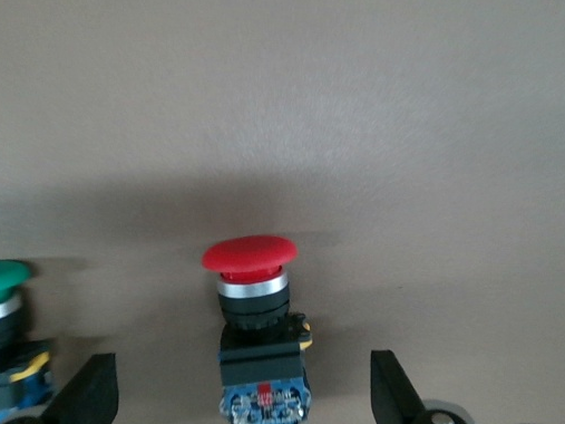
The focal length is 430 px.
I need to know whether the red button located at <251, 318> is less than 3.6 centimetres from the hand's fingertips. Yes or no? yes
